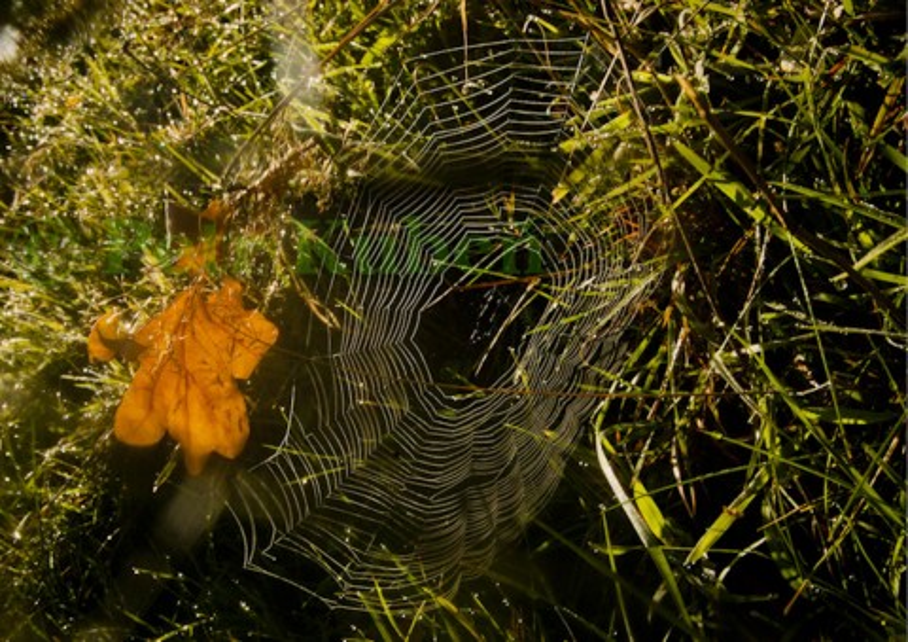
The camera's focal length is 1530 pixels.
**How much distance separates the camera from the orange oak leaf near (192, 374)?**
59.2 centimeters

**How much distance separates the camera from the surface at (339, 445)?**
59.5 centimeters

**How much distance separates the camera from the spiral web thread?**
61.0 centimeters

**How much distance separates the camera from the surface at (383, 42)?**
62.1 centimeters

**How much distance separates the camera from the surface at (386, 392)?**
61.0 centimeters

**How much distance separates the camera from the surface at (297, 485)?**
58.8 centimeters

**Find the real distance, not the image one, between the spiral web thread near (453, 328) and the orange oak leaf near (192, 374).**
10.4 centimeters

